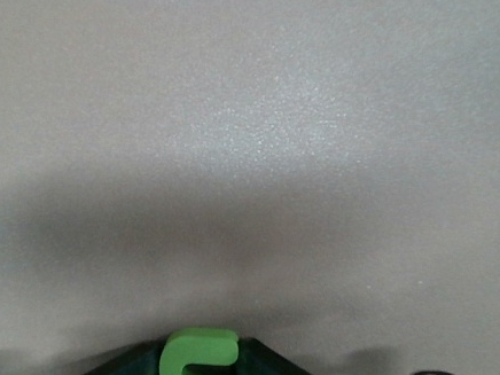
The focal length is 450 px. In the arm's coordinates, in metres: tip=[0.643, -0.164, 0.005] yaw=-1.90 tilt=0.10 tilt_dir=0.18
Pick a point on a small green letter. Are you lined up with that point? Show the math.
Small green letter: pixel (174, 372)
Where the gripper would land: (201, 343)
Offset right in the image: about -0.006 m
Offset up in the image: about 0.001 m
Image right, in the arm's axes = (cos(yaw), sin(yaw)) = (cos(-1.90), sin(-1.90)) = (-0.323, -0.946)
Image up, in the arm's axes = (-sin(yaw), cos(yaw)) = (0.946, -0.323)
Move = offset right * image right + offset up * image up = -0.006 * (-0.323, -0.946) + 0.001 * (0.946, -0.323) = (0.003, 0.005) m
Goal = tip + move = (0.643, -0.164) + (0.003, 0.005) = (0.646, -0.159) m
Distance to move = sqrt(0.003^2 + 0.005^2) = 0.006 m
Lined up (within 0.02 m)? 0.006 < 0.02, so yes
